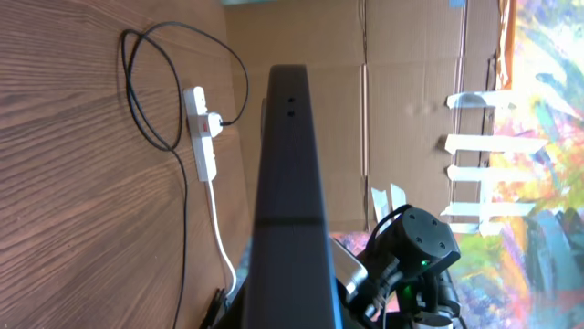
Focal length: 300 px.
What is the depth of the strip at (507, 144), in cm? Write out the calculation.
True span ≈ 35.6 cm
Edge pixels: (445, 144), (545, 144)
Span in the image = 545 − 445 = 100 px
Depth = focal length × true span / span in the image = 300 × 35.6 / 100 = 106.8 cm
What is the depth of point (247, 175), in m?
1.07
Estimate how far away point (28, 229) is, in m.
0.27
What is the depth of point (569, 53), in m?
0.94
